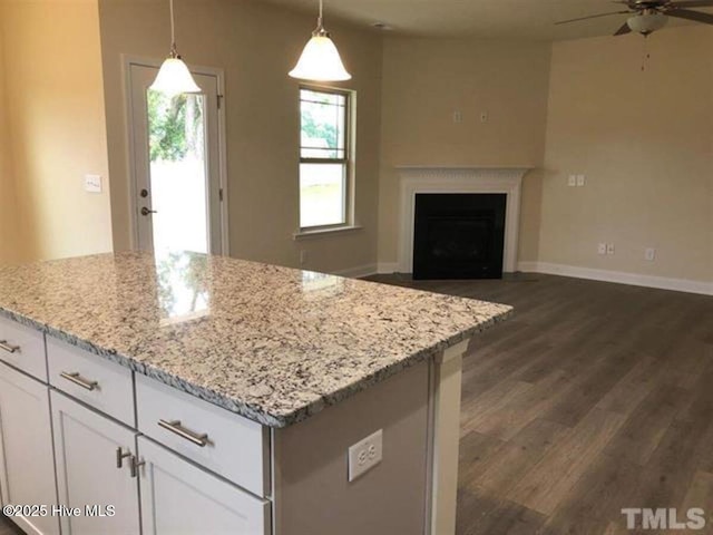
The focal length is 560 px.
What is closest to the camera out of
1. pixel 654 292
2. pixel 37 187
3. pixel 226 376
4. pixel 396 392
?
pixel 226 376

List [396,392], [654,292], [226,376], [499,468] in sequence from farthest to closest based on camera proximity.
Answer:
[654,292] → [499,468] → [396,392] → [226,376]

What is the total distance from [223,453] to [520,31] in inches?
235

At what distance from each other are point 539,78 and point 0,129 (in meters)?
5.54

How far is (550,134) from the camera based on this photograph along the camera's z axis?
665cm

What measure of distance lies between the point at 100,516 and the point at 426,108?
5.68m

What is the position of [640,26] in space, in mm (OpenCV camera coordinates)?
(1759, -1496, 3469)

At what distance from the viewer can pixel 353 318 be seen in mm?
1632

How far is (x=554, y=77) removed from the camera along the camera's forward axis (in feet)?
21.4

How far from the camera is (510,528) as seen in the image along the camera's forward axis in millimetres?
2123

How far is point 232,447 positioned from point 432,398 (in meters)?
0.61

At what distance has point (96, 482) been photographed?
1572 mm

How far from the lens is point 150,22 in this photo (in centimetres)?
411

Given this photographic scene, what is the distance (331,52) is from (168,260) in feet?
3.86

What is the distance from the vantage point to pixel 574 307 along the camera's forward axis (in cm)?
531

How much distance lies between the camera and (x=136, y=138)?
4137 millimetres

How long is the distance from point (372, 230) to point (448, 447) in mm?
5078

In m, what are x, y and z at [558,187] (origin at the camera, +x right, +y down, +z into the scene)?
(2.43, -0.96, 6.71)

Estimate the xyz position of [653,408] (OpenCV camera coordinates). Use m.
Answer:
(1.66, 0.79, 3.13)

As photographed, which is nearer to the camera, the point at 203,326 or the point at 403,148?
the point at 203,326

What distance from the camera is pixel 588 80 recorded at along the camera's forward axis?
20.7ft

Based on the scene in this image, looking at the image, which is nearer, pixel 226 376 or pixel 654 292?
pixel 226 376
